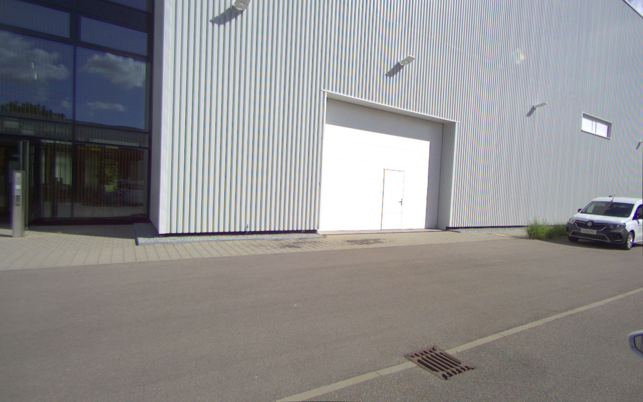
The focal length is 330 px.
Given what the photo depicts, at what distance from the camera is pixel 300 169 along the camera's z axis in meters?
10.2

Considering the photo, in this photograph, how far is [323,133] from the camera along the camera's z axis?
37.0ft

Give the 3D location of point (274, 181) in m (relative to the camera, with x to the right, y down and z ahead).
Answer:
(-1.47, -0.61, 9.69)

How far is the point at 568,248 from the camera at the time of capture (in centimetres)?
1057

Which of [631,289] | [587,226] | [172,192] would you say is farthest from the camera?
[587,226]

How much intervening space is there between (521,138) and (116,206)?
712 inches

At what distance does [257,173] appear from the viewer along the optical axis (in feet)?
31.0

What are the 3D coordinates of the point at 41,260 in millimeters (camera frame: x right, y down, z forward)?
(-4965, 958, 5788)

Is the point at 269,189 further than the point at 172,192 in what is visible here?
Yes

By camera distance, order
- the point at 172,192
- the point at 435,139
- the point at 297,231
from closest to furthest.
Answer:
the point at 172,192
the point at 297,231
the point at 435,139

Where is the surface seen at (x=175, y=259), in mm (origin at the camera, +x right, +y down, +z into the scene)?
(-2870, 1036, 6375)

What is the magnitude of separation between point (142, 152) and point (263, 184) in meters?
4.91

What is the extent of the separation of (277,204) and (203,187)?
2.14 meters

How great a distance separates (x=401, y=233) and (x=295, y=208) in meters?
3.95

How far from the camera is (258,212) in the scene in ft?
31.3

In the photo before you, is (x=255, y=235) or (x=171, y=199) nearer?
(x=171, y=199)

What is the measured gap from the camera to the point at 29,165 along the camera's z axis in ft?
31.9

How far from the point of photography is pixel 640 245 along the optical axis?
12.1m

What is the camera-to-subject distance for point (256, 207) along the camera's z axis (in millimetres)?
9469

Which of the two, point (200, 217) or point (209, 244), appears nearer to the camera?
point (209, 244)

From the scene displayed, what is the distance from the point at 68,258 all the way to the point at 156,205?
2419mm

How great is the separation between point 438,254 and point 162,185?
7.12 metres

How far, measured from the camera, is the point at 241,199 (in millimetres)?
9212
